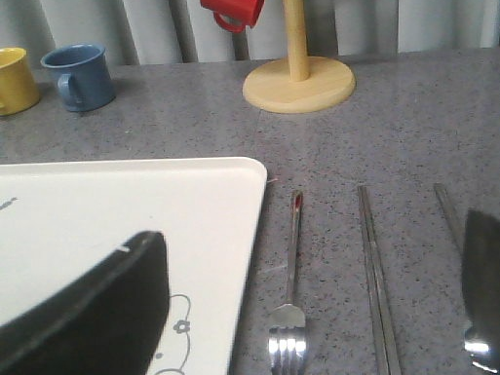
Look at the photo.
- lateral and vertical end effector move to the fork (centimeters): left: 1.9, down: 16.6
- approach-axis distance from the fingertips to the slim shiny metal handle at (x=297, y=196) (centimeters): 29.9
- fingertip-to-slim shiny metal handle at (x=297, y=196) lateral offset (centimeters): left: 1.6
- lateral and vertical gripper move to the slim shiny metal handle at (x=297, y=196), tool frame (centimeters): left: 1.6, down: 14.3
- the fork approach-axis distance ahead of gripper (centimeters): 16.6
